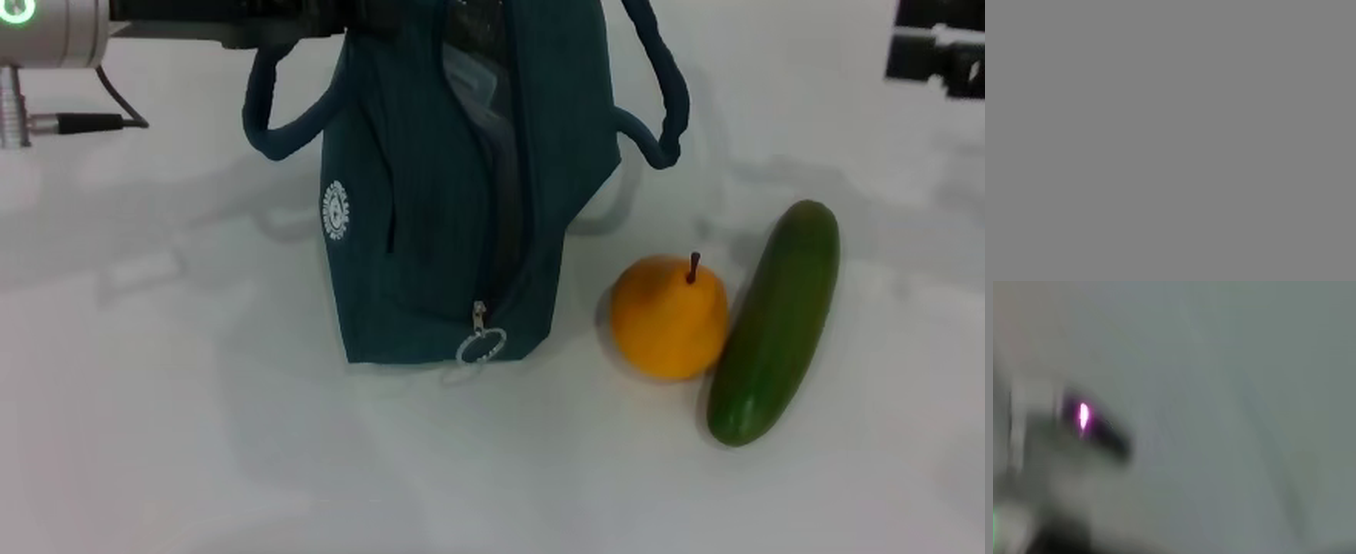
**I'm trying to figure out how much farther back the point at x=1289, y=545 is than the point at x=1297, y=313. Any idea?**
18.4 cm

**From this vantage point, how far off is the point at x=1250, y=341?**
75.1 cm

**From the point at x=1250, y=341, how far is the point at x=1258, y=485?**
17.9 cm

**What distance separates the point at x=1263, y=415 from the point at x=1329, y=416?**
10.3 cm

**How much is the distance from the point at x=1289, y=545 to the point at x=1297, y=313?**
28.9 cm

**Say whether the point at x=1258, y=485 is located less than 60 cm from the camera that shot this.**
No

